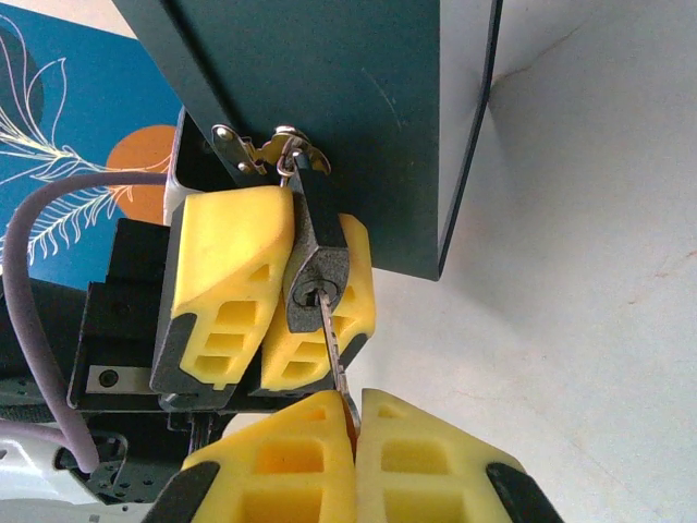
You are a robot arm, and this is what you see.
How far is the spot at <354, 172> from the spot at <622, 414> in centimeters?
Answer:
Measured point to point, the spot at <354, 172> and the spot at <622, 414> are 11.0 cm apart.
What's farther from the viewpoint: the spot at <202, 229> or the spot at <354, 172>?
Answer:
Between the spot at <202, 229> and the spot at <354, 172>, the more distant from the lens is the spot at <354, 172>.
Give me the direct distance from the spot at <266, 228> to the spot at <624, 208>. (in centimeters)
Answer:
The direct distance between the spot at <266, 228> and the spot at <624, 208> works out to 11.8 cm.
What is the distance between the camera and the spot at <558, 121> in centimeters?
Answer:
From where the picture was taken, the spot at <558, 121> is about 17.7 cm away.
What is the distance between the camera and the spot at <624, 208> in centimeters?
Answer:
The z-distance from the camera to the spot at <624, 208> is 13.9 cm.
